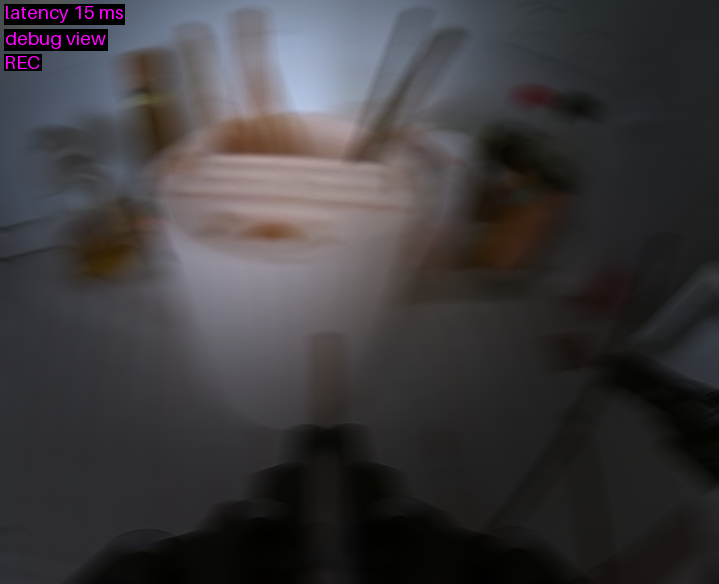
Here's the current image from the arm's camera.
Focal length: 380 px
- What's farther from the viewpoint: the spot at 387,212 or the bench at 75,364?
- The bench at 75,364, it's more distant.
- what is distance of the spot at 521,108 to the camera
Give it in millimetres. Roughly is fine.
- Looks like 344 millimetres.
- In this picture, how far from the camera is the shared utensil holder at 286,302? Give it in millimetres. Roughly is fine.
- I'd estimate 164 millimetres.
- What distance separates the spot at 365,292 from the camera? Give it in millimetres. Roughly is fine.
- Somewhere near 185 millimetres.
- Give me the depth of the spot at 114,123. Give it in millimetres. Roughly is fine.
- About 303 millimetres from the camera.
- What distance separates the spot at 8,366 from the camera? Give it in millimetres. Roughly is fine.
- 272 millimetres from the camera.
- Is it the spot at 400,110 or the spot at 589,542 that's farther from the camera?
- It would be the spot at 589,542.
